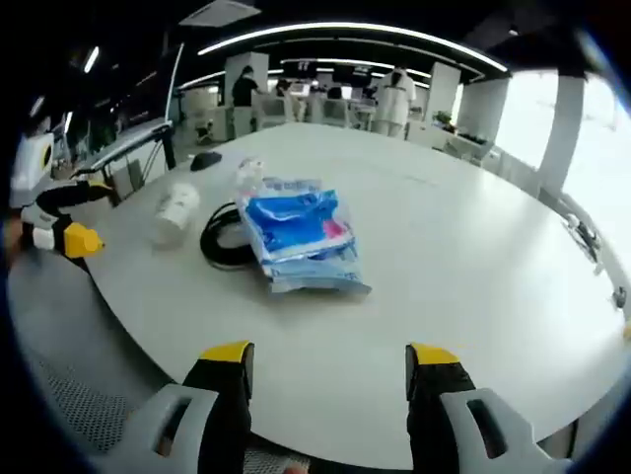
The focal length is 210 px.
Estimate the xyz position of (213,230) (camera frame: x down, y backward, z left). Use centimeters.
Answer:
(-2.1, -25.6, 15.4)

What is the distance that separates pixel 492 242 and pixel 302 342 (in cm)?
39.4

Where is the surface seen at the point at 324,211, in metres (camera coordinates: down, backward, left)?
(-0.042, -0.253, 0.001)

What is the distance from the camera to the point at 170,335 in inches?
5.94

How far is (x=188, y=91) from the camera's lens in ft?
9.852

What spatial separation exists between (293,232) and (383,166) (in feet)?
1.409

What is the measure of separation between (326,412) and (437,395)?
0.108m

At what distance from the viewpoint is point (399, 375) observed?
149 millimetres

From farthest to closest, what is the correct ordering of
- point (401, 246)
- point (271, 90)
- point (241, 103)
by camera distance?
point (241, 103)
point (271, 90)
point (401, 246)

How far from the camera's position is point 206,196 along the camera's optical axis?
0.350 metres

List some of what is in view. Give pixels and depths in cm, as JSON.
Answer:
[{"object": "table", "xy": [473, 257], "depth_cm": 27.8}]

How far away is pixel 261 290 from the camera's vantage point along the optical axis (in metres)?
0.209

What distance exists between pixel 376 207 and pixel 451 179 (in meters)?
0.404

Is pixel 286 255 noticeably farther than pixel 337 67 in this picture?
No

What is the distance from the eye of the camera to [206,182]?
396 millimetres

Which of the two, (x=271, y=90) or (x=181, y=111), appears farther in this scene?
(x=181, y=111)

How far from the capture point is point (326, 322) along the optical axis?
0.189 meters

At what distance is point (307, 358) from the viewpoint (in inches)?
6.28
